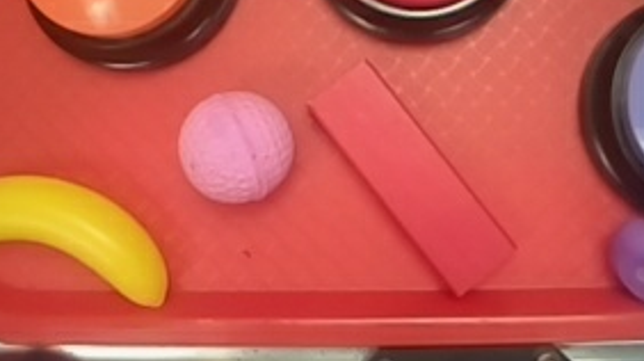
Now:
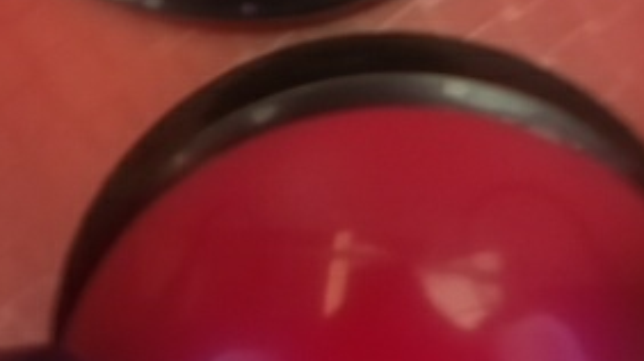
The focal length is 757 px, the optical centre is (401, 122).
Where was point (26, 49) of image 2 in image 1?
out of view
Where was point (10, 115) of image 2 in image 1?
out of view
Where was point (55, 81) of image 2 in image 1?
out of view
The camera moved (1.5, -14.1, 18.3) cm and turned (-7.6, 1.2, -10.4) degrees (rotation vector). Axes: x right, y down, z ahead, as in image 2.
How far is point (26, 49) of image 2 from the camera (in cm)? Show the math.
In image 1: out of view, so can't triangulate
Estimated depth ≈ 10.5 cm
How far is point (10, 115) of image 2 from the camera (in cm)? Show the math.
In image 1: out of view, so can't triangulate
Estimated depth ≈ 10.6 cm
